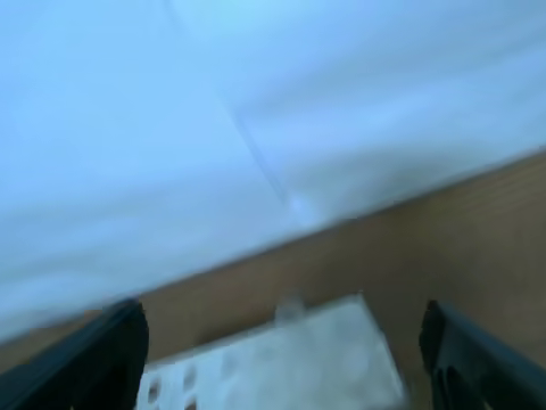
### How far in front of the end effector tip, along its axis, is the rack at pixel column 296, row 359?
9.8 centimetres.

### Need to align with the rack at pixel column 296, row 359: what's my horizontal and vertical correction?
0.7 centimetres right, then 13.2 centimetres down.

